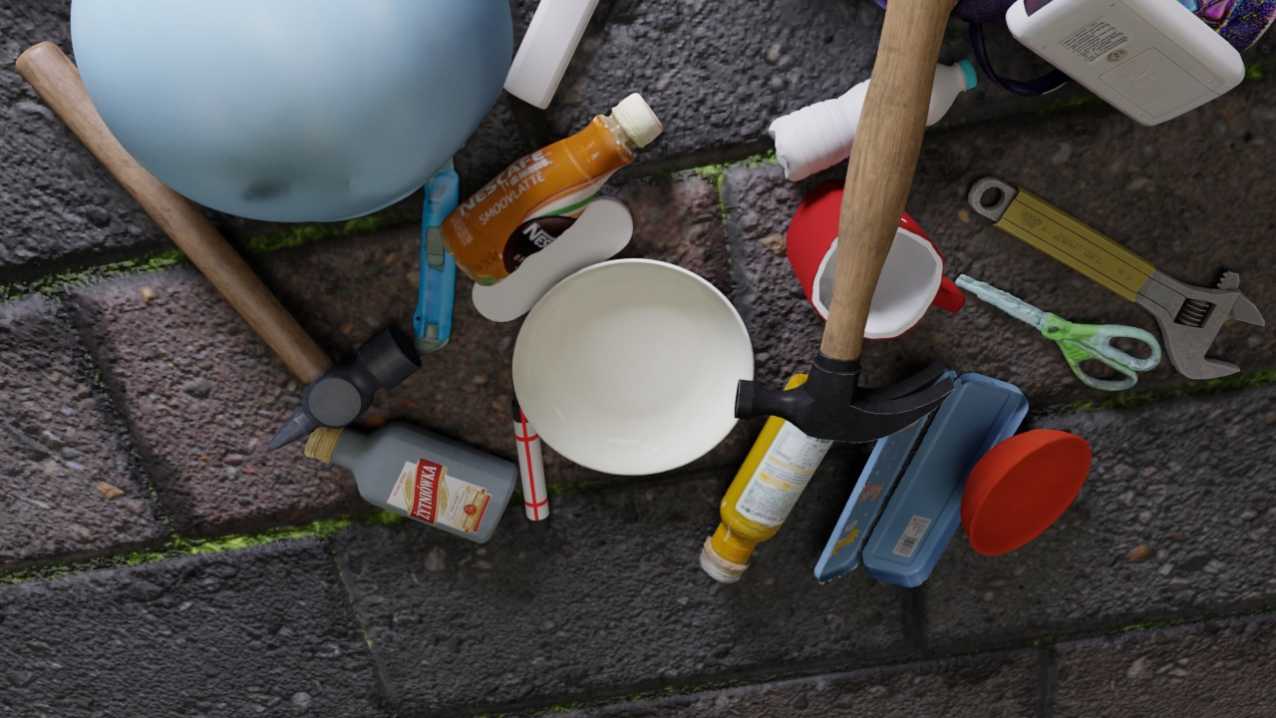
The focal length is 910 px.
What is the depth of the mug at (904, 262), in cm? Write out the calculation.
Edge pixels: (821, 185), (905, 333)
Physical span across the view ≈ 11.8 cm
Apparent span = √((905 - 821)² + (333 - 185)²) = 170 px
Depth = focal length × physical span / apparent span = 910 × 11.8 / 170 = 63.2 cm
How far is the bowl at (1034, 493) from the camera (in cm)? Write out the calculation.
Edge pixels: (972, 548), (1083, 437)
Physical span across the view ≈ 12.7 cm
Apparent span = √((1083 - 972)² + (548 - 437)²) = 157 px
Depth = focal length × physical span / apparent span = 910 × 12.7 / 157 = 73.6 cm
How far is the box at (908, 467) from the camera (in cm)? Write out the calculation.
Edge pixels: (954, 371), (827, 581)
Physical span across the view ≈ 20.2 cm
Apparent span = √((954 - 827)² + (581 - 371)²) = 245 px
Depth = focal length × physical span / apparent span = 910 × 20.2 / 245 = 75.0 cm
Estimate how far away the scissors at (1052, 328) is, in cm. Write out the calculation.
Edge pixels: (956, 284), (1161, 348)
Physical span across the view ≈ 16.4 cm
Apparent span = √((1161 - 956)² + (348 - 284)²) = 215 px
Depth = focal length × physical span / apparent span = 910 × 16.4 / 215 = 69.4 cm
